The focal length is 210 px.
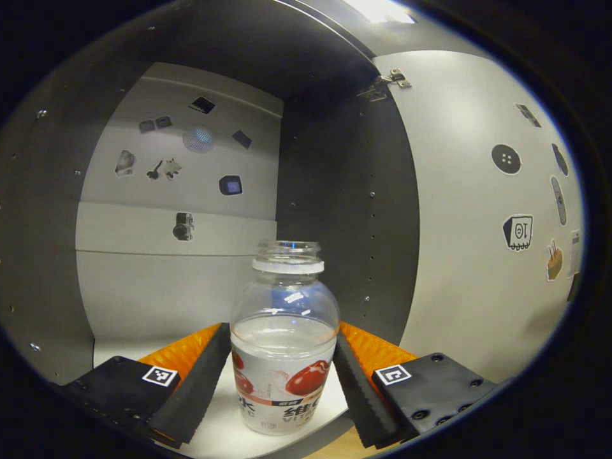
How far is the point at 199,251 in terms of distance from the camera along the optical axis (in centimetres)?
27.7

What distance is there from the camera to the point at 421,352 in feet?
0.581

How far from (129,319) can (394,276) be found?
38.1 centimetres

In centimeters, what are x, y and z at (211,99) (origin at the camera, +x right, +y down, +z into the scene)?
(-17.5, -29.9, 29.8)

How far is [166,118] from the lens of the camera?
23.8cm

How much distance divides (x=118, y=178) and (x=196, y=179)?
131mm

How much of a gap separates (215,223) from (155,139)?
0.192 meters

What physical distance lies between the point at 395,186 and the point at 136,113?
16.73 inches

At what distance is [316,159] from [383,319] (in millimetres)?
308

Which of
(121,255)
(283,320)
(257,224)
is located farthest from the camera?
(257,224)

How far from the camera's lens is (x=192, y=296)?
0.267 meters

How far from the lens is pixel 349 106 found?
301 mm

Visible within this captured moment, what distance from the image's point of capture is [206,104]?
0.290 metres

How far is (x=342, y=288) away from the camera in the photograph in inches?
11.03

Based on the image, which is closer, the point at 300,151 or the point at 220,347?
the point at 220,347

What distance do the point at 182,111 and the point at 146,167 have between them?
141 millimetres

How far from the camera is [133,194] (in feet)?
0.684

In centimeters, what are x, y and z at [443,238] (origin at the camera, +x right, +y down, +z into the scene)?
(15.6, 1.0, 19.2)

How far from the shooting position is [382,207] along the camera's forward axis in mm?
255

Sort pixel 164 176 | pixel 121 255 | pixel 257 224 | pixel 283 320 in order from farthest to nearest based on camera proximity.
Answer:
pixel 257 224 → pixel 164 176 → pixel 121 255 → pixel 283 320

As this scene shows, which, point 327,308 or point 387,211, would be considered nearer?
point 327,308

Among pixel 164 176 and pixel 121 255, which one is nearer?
pixel 121 255

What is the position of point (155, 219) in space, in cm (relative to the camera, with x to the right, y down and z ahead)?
(-21.0, -1.7, 22.9)
